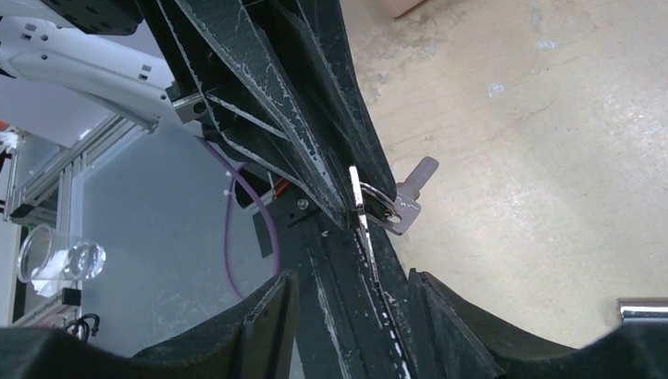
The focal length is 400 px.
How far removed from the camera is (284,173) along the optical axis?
0.160 m

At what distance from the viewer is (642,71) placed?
0.355m

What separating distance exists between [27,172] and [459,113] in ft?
3.920

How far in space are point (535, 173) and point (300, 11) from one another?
324 millimetres

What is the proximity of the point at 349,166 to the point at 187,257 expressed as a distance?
20.41 inches

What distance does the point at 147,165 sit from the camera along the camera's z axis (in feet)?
2.429

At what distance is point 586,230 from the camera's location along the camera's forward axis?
33.7cm

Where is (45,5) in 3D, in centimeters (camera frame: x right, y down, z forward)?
(-18.3, -11.7, 26.6)

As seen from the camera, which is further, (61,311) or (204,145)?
(61,311)

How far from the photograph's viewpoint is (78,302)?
2.306ft

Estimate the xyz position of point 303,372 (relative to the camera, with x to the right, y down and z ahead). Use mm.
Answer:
(-32, 196, 431)

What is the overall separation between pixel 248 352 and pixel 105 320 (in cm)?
70.4

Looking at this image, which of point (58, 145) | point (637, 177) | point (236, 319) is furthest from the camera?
point (58, 145)

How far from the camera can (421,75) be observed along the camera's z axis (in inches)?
19.28

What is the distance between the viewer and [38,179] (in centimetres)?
108.1

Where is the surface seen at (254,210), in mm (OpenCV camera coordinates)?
(-106, 29, 552)

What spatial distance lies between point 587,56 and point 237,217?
462 mm

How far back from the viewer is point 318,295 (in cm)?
45.3

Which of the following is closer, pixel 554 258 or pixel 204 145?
pixel 554 258

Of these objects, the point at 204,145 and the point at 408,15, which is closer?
the point at 408,15

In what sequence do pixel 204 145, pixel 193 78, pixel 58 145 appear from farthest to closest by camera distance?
pixel 58 145, pixel 204 145, pixel 193 78

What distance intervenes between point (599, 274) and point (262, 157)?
12.14 inches

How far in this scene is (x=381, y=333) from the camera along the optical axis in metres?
0.403
